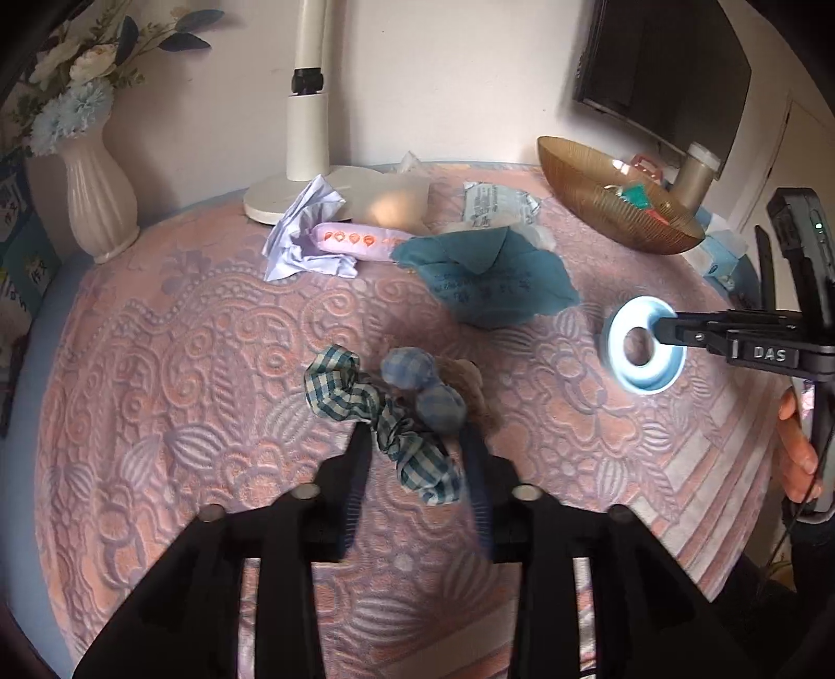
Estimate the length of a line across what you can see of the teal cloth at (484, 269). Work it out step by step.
Physical span ≈ 6.4 cm
Endpoints: (479, 229), (493, 328)
Span in pixels = sqrt((493 - 479)^2 + (328 - 229)^2) = 100 px
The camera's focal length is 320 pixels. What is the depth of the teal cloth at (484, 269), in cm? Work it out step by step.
Distance from the camera = focal length * physical span / span in pixels = 320 * 6.4 / 100 = 20.5 cm
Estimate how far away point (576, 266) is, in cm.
27.7
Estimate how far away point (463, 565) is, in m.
0.120
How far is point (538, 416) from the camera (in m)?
0.174
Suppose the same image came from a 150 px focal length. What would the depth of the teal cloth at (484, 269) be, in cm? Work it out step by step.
Distance from the camera = focal length * physical span / span in pixels = 150 * 6.4 / 100 = 9.6 cm
